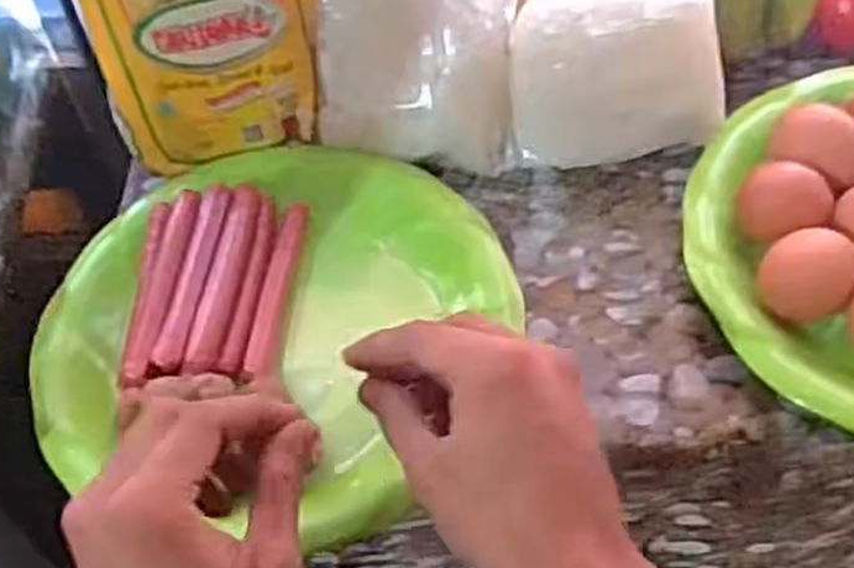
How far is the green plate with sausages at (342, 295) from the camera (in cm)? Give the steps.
Edges: (34, 335), (522, 332)
Real size ~ 25.5 cm
Apparent size = sqrt((522 - 34)**2 + (335 - 332)**2) = 488 px
Focal length ~ 970 px
Depth = focal length * real size / apparent size = 970 * 25.5 / 488 = 50.7 cm
